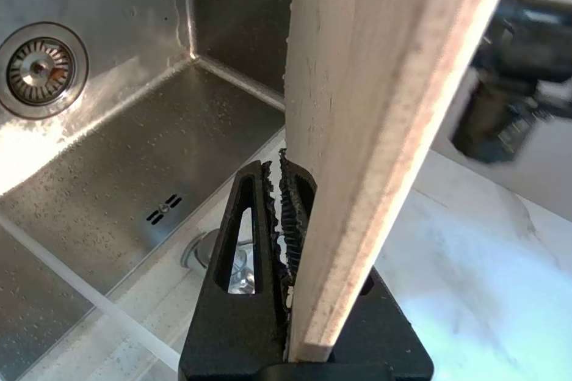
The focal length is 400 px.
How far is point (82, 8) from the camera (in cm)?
45.3
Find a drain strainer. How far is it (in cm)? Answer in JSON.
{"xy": [39, 65], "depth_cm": 45.1}
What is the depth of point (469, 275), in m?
0.562
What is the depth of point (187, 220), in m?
0.486
